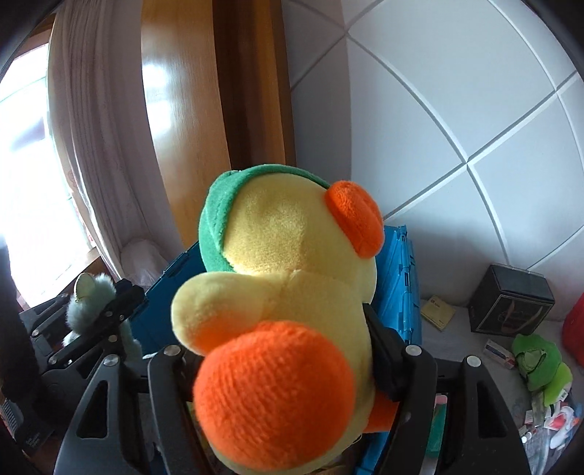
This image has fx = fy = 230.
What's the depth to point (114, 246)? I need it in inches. approximately 34.6 in
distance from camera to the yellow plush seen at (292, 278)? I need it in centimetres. approximately 8.4 cm
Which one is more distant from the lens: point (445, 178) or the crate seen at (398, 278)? point (445, 178)
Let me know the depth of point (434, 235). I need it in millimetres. approximately 526 mm
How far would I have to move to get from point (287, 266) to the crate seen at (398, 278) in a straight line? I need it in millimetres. approximately 293 mm
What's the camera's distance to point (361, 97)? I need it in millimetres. approximately 417 mm
